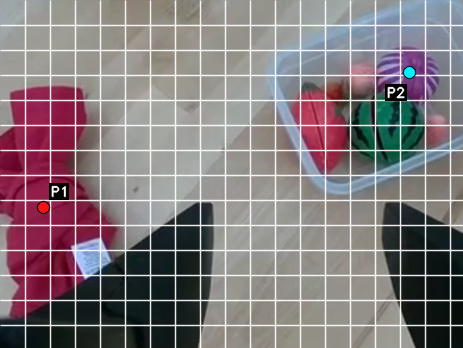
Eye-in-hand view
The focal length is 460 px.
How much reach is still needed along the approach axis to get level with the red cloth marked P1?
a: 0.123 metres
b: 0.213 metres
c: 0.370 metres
b

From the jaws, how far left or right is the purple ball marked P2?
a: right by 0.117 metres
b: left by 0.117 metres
a

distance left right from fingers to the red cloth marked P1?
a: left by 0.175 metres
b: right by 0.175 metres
a

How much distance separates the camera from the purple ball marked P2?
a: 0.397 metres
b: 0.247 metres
a

